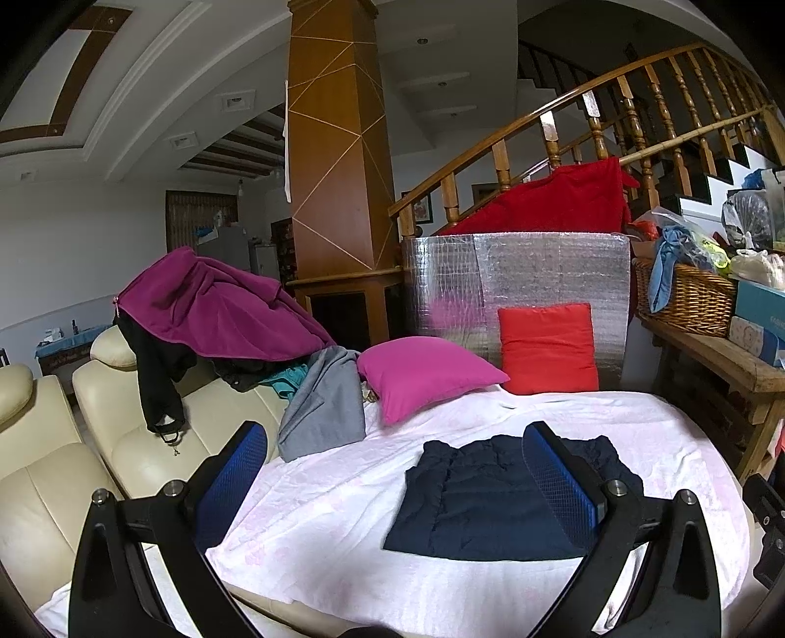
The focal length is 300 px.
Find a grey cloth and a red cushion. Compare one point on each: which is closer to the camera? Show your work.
Grey cloth: pixel (323, 417), depth ≈ 85.7 cm
Red cushion: pixel (546, 344), depth ≈ 108.1 cm
Depths: 85.7 < 108.1
Answer: grey cloth
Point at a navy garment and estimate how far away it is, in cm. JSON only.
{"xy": [472, 501], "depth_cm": 47.4}
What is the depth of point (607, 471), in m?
0.46
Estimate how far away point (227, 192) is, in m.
4.16
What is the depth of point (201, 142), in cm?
250.9
